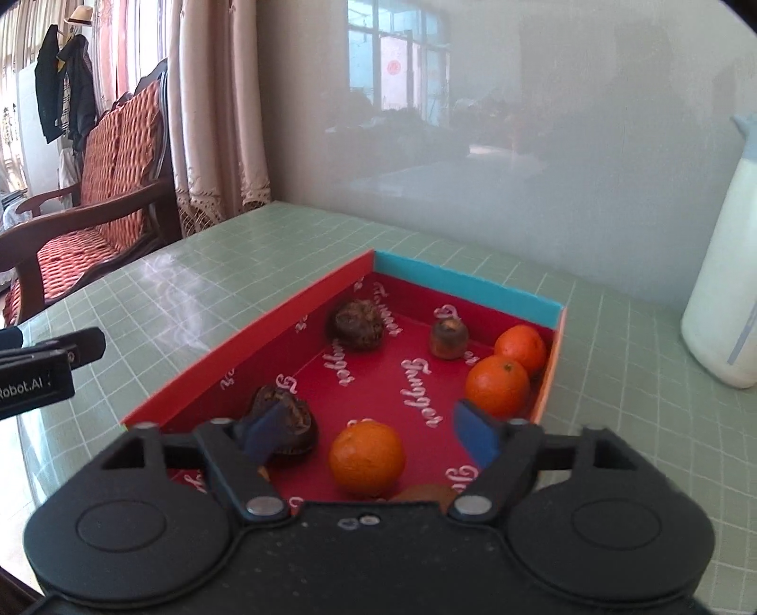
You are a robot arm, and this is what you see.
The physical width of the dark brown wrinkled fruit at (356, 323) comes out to 4 cm.
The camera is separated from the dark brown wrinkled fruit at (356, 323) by 26 cm.
